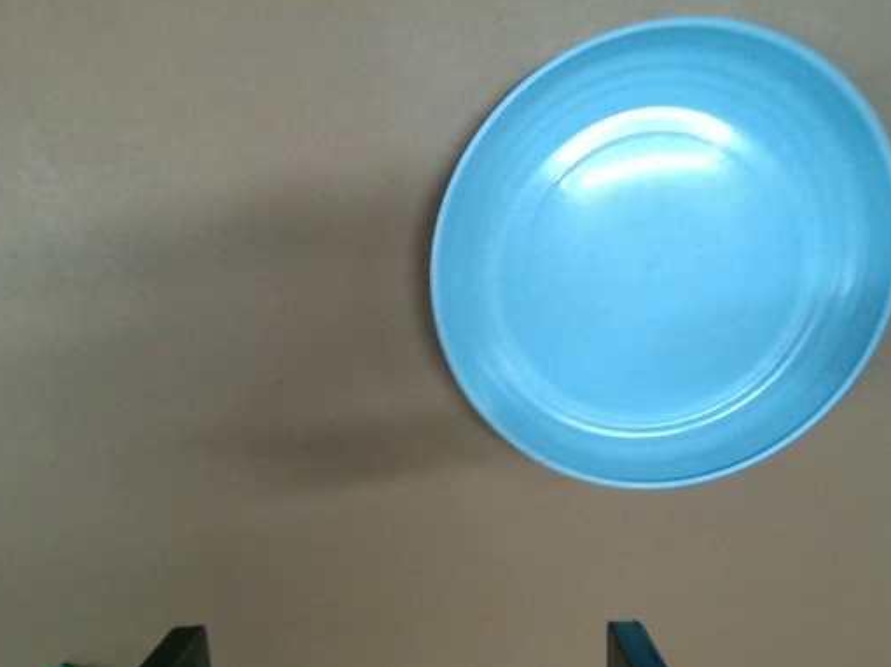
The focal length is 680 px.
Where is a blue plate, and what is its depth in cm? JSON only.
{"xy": [669, 252], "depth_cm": 30.0}
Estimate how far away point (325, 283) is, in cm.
31.1
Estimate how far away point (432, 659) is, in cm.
37.8
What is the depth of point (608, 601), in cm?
36.5
